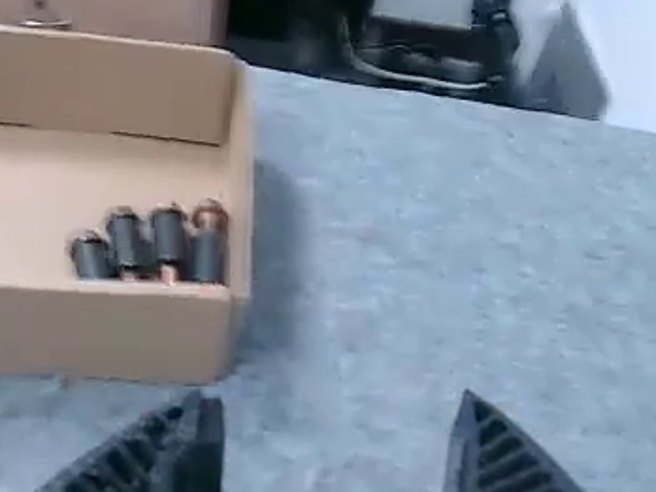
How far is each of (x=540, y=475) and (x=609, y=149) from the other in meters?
0.470

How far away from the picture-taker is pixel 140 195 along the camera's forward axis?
0.466 meters

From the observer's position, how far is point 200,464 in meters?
0.116

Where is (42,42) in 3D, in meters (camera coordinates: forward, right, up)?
(0.465, -0.157, 0.112)

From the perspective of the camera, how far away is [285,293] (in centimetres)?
43.3

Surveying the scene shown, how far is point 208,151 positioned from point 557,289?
0.209 metres

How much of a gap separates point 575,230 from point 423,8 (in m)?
1.202

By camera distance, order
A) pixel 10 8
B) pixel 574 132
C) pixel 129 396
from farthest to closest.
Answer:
pixel 10 8 → pixel 574 132 → pixel 129 396

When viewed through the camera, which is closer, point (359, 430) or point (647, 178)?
point (359, 430)

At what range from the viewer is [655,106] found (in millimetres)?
1055

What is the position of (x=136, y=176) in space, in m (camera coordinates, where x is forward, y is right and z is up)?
(0.476, -0.108, 0.039)

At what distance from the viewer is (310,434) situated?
1.244ft

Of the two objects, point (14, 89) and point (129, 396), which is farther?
point (14, 89)

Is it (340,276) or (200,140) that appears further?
(200,140)

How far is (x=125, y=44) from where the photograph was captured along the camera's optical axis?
469 mm

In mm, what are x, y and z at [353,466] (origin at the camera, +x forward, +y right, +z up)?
(372, 11, -96)

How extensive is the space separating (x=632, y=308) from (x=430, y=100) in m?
0.184

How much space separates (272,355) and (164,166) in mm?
142

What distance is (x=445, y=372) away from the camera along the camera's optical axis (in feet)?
1.356

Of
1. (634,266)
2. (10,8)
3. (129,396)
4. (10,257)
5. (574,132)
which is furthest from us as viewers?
(10,8)

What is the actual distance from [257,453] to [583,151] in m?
0.294

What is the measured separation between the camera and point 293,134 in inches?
20.36

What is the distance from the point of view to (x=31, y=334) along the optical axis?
35.8 cm
